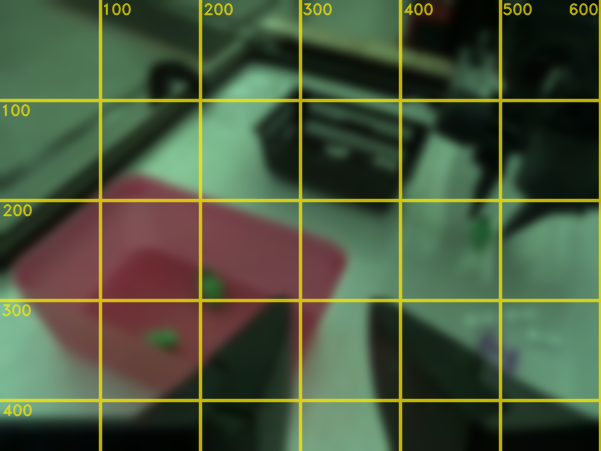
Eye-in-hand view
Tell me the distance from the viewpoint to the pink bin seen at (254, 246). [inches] 14.0in
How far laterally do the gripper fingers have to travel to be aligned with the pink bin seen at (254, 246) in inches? 1.4in to the left
